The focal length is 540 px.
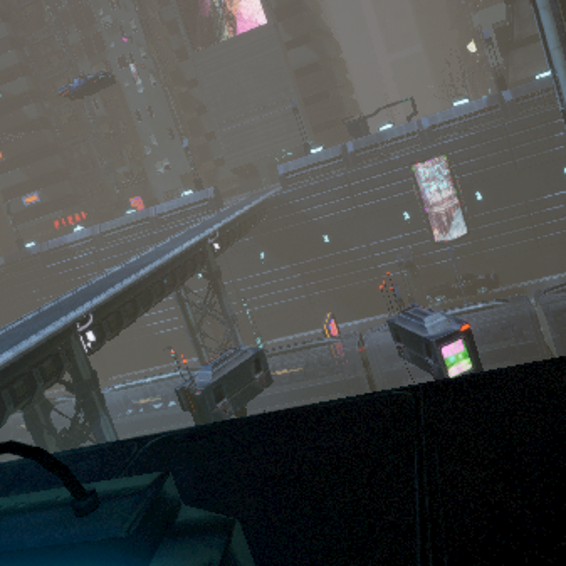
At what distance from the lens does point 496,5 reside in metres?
52.2

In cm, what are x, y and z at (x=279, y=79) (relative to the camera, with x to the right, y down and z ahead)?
(-32, -2023, 5101)

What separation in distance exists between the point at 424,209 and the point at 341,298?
999 centimetres

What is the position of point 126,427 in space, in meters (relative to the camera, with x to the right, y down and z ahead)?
(-9.78, 8.78, 34.83)

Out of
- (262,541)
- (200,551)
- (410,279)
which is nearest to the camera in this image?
(200,551)

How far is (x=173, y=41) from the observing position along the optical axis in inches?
2162

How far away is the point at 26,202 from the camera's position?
196ft

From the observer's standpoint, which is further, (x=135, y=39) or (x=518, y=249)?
(x=135, y=39)

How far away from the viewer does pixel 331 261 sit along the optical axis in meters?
44.1

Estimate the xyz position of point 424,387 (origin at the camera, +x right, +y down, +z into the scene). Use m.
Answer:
(0.53, 0.37, 2.09)

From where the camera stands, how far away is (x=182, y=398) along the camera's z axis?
16722 mm

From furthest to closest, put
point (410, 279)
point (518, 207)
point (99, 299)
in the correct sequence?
point (410, 279)
point (518, 207)
point (99, 299)

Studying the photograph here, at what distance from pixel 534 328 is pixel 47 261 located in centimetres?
4225

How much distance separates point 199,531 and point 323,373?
2774 centimetres

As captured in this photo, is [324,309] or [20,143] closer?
[324,309]

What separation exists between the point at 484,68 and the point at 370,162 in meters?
28.6

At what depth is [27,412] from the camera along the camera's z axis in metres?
20.3

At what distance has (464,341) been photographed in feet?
47.5

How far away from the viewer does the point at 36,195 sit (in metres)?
59.1

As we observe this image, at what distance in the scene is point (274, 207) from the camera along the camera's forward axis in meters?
43.8

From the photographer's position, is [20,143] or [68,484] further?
[20,143]

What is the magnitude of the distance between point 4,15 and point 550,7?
5525 centimetres

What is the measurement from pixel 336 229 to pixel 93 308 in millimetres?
27593
